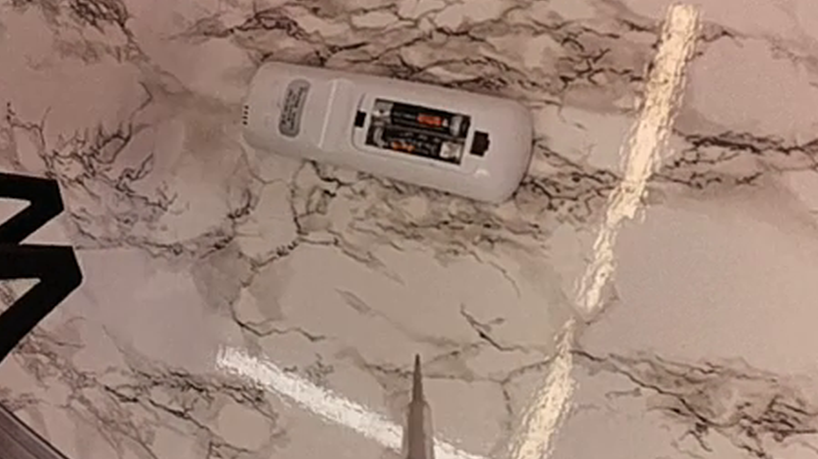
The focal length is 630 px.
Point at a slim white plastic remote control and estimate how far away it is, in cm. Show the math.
Location: (454, 141)
Opposite edges: (379, 176), (397, 81)
Apparent size = sqrt((397 - 379)^2 + (176 - 81)^2) = 97 px
Actual size: about 4.4 cm
Depth = focal length * actual size / apparent size = 630 * 4.4 / 97 = 28.6 cm
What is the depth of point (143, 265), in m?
0.35
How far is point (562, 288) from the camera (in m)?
0.27
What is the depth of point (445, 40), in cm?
27.8
